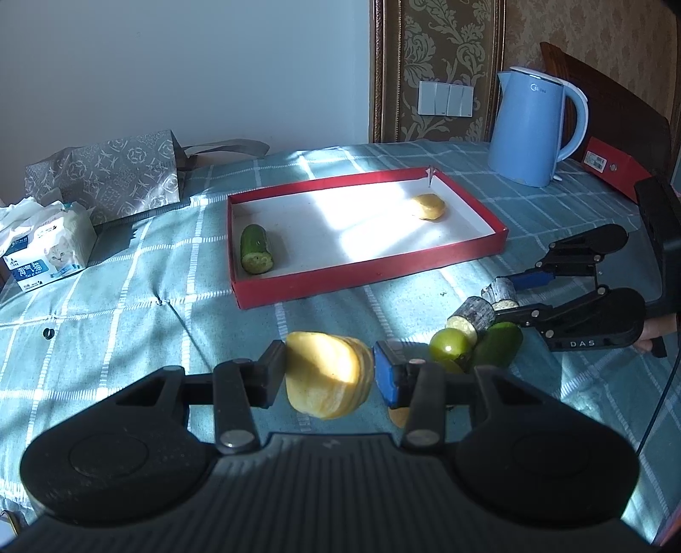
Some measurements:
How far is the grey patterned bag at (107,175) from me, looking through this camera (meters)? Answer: 0.392
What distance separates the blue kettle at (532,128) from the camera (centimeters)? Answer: 47.2
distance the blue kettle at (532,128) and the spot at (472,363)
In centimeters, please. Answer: 51.1
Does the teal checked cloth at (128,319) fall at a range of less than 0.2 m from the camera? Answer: No
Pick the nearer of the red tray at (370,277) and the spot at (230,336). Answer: spot at (230,336)
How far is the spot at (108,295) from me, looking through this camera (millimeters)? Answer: 304
